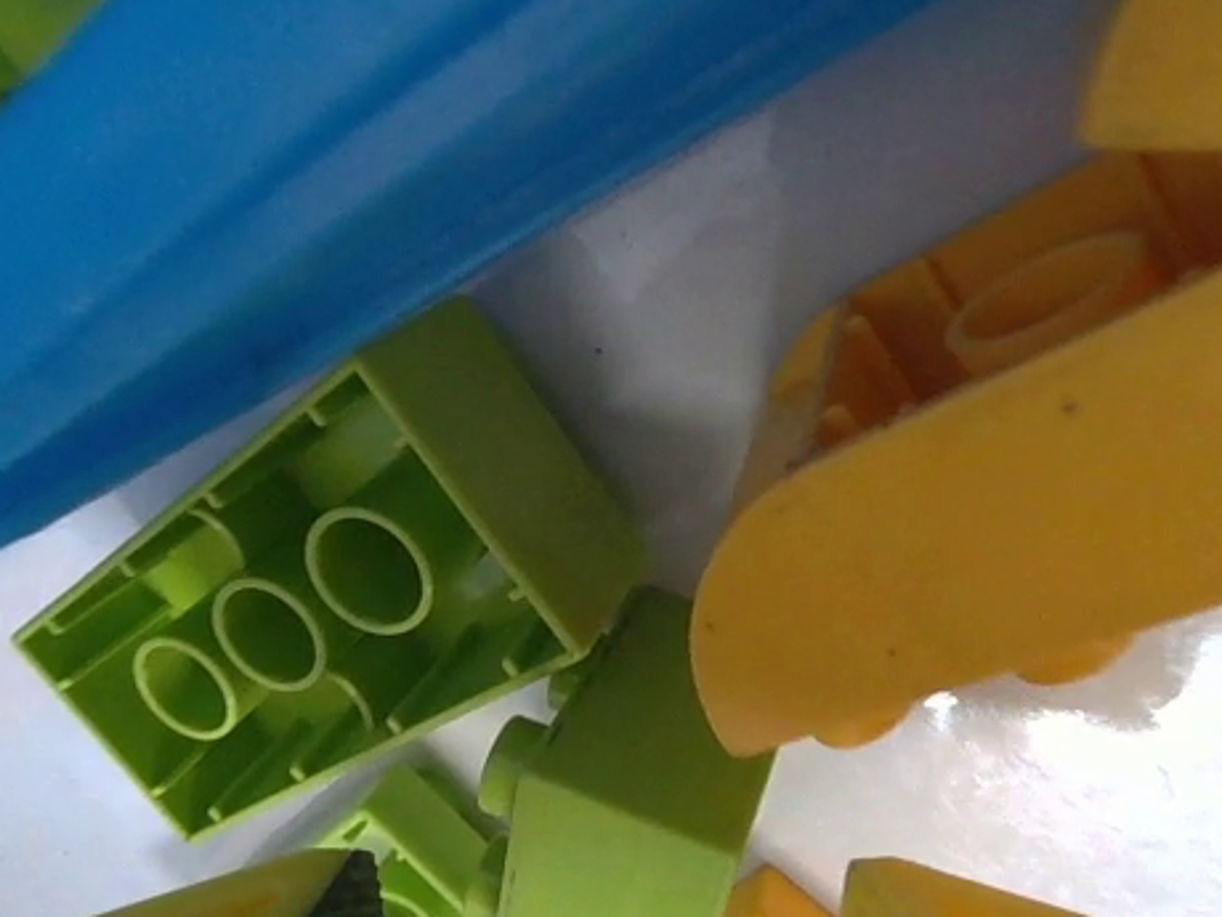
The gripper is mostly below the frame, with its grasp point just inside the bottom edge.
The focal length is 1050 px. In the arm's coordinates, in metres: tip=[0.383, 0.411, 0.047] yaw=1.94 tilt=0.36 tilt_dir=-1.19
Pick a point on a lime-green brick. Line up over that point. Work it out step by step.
Lime-green brick: at (625, 822)
Going straight down, the gripper lands at: (607, 902)
Offset right in the image ≈ 0.002 m
Offset up in the image ≈ 0.013 m
Image right, in the arm's axes = (cos(yaw), sin(yaw)) = (cos(1.94), sin(1.94)) = (-0.361, 0.933)
Image up, in the arm's axes = (-sin(yaw), cos(yaw)) = (-0.933, -0.361)
Move = offset right × image right + offset up × image up = 0.002 × (-0.361, 0.933) + 0.013 × (-0.933, -0.361) = (-0.013, -0.003) m
New position = tip + move = (0.383, 0.411) + (-0.013, -0.003) = (0.370, 0.408) m
Length of the move = √((-0.013)² + (-0.003)²) = 0.013 m
Lined up before moving (within 0.02 m)? 0.013 < 0.02, so yes
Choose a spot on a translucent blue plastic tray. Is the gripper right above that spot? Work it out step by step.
Translucent blue plastic tray: at (282, 158)
Going straight down, the gripper lands at: (607, 902)
Offset right in the image ≈ -0.005 m
Offset up in the image ≈ 0.067 m
Image right, in the arm's axes = (cos(yaw), sin(yaw)) = (cos(1.94), sin(1.94)) = (-0.361, 0.933)
Image up, in the arm's axes = (-sin(yaw), cos(yaw)) = (-0.933, -0.361)
Move = offset right × image right + offset up × image up = -0.005 × (-0.361, 0.933) + 0.067 × (-0.933, -0.361) = (-0.061, -0.029) m
New position = tip + move = (0.383, 0.411) + (-0.061, -0.029) = (0.322, 0.382) m
Length of the move = √((-0.061)² + (-0.029)²) = 0.068 m
Lined up (within 0.02 m)? 0.068 ≥ 0.02, so no
